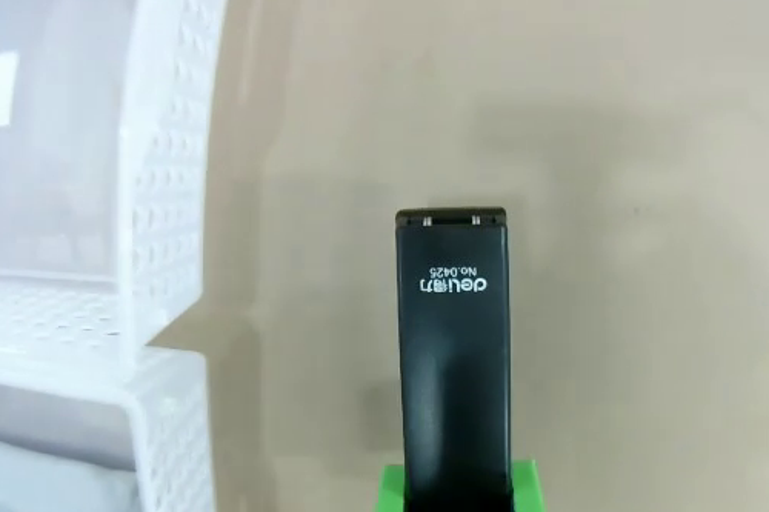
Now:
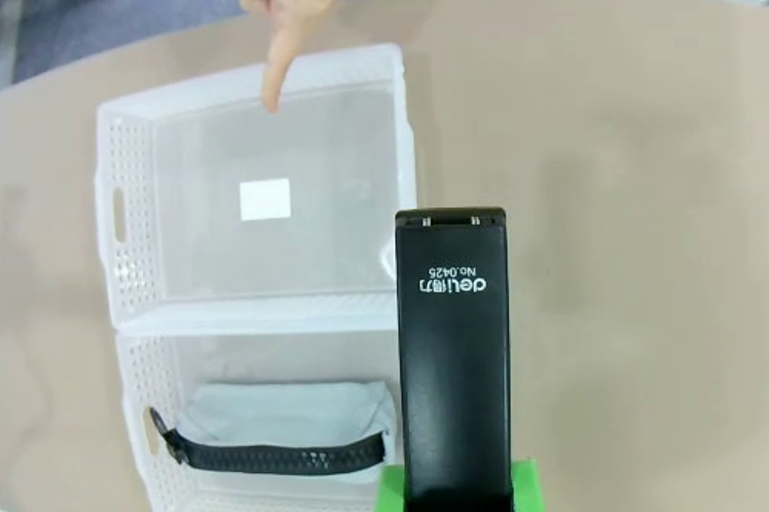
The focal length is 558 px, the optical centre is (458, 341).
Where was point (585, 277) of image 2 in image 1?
[580, 308]
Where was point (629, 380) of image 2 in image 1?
out of view
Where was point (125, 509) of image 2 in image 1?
out of view
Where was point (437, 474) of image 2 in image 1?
moved
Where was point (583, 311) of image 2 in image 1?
[565, 382]
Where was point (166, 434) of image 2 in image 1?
out of view
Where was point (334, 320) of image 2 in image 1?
[4, 356]
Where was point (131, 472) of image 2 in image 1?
out of view
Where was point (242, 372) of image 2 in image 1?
out of view
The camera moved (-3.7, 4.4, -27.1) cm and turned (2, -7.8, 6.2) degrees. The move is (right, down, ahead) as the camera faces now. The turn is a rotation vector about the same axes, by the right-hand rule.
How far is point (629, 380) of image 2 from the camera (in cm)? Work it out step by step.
In image 1: out of view, so can't triangulate
Depth by eye ≈ 49.0 cm
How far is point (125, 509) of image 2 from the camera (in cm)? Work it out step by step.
In image 1: out of view, so can't triangulate
Depth by eye ≈ 58.4 cm
